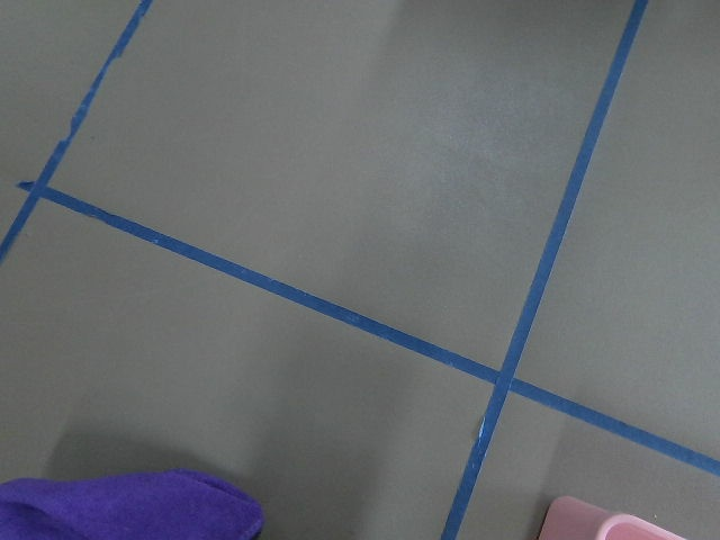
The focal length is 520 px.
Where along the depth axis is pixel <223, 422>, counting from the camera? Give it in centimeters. Approximately 38.0 cm.
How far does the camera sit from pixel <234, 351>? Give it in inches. Approximately 15.3 in.
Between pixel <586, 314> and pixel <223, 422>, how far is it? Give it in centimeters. Approximately 27.9 cm.
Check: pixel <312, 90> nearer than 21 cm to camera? No.
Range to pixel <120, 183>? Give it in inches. Approximately 16.6 in.
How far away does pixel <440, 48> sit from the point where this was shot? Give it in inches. Approximately 17.2 in.
